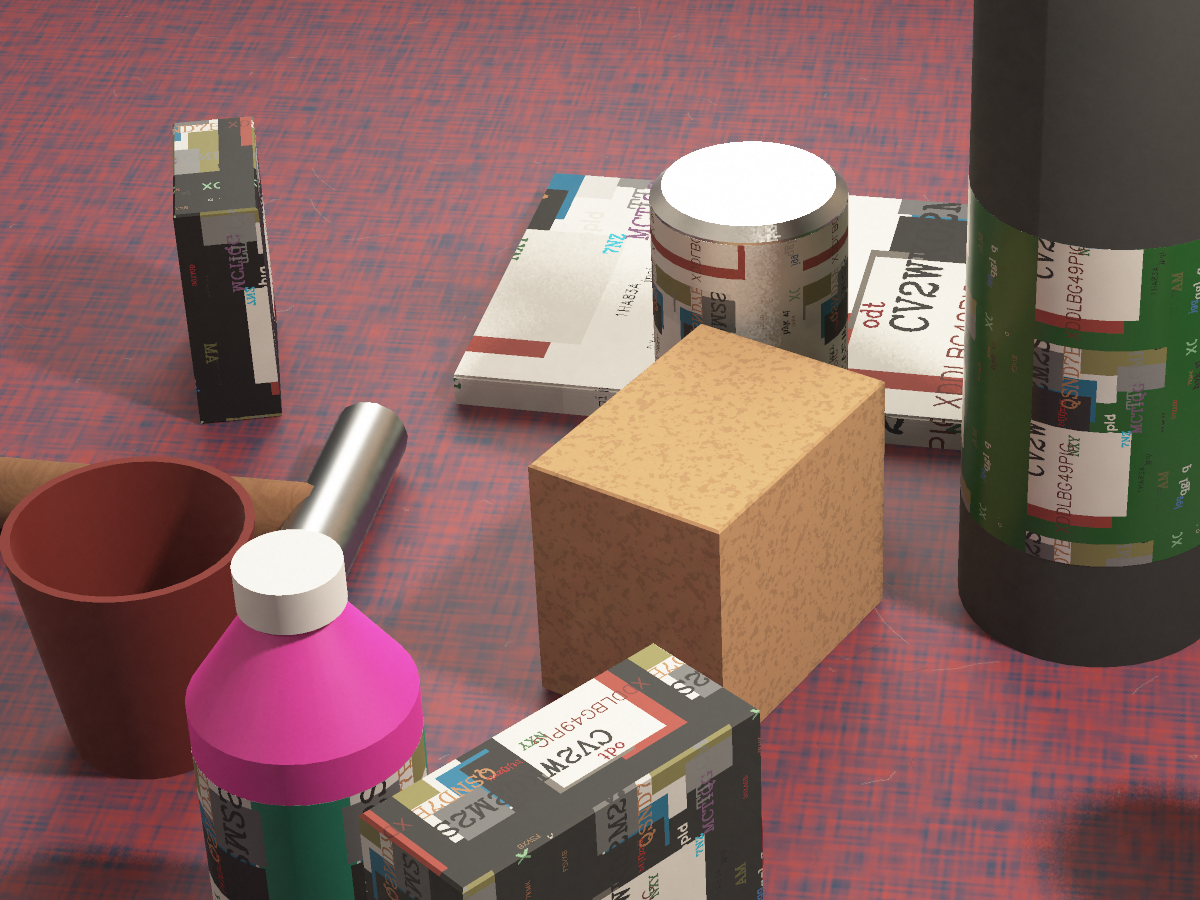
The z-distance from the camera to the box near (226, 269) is 110.6 cm.
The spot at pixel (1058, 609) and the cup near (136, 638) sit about 29.2 cm from each other.
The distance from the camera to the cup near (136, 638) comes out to 92.9 cm.
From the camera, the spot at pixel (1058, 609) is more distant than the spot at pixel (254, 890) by 14.1 cm.
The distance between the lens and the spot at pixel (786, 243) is 100.1 cm.
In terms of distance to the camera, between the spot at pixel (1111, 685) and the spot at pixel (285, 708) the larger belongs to the spot at pixel (1111, 685).
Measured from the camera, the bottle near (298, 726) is 81.9 cm away.
